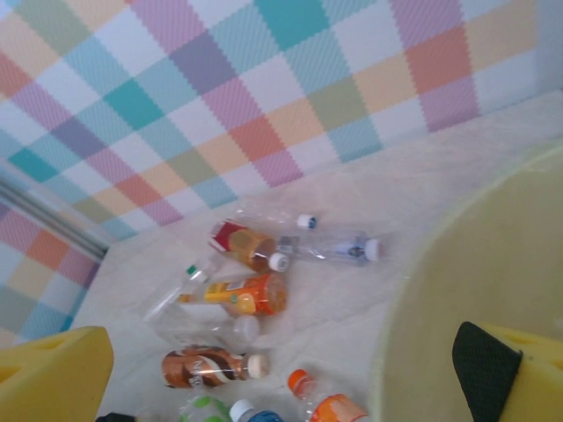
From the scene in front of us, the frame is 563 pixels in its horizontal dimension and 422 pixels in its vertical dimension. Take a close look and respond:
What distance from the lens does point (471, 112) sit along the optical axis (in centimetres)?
61.5

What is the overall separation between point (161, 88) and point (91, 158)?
0.908 ft

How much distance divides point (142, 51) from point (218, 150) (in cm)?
23.2

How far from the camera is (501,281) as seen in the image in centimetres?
20.1

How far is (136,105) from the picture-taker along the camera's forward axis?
0.666 metres

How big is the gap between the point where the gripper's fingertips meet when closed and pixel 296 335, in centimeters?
45.4

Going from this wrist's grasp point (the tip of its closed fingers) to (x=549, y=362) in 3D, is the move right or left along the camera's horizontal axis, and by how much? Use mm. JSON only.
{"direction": "right", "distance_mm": 52}

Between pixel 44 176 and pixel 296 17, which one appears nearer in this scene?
pixel 296 17

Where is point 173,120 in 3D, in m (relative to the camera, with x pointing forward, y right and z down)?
(0.685, -0.206, -0.182)

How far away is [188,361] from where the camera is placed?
0.515 m

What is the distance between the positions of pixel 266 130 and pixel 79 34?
1.169ft

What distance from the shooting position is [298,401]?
457 mm

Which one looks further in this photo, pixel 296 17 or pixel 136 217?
pixel 136 217

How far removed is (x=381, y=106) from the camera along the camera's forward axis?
624mm

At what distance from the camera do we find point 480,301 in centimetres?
19.4

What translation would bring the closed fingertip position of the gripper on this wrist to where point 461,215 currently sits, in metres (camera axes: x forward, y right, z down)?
(0.074, 0.088, -0.033)

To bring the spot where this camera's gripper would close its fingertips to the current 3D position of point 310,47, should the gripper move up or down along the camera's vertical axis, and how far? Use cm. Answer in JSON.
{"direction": "up", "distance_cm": 30.1}

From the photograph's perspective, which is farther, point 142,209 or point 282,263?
point 142,209

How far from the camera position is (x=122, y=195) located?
2.841ft

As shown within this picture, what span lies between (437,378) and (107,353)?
0.150 metres

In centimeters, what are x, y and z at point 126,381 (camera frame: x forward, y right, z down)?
(64.2, -28.3, 31.7)

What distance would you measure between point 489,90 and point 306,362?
0.536m

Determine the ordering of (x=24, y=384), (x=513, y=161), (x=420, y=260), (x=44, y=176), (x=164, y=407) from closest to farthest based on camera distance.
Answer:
(x=24, y=384) < (x=420, y=260) < (x=513, y=161) < (x=164, y=407) < (x=44, y=176)

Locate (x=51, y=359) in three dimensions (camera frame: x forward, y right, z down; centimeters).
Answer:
(7.1, -4.7, 3.0)

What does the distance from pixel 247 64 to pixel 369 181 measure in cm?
30.0

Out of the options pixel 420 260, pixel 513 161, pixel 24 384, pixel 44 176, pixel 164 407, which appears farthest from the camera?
pixel 44 176

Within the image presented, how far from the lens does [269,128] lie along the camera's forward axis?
680 millimetres
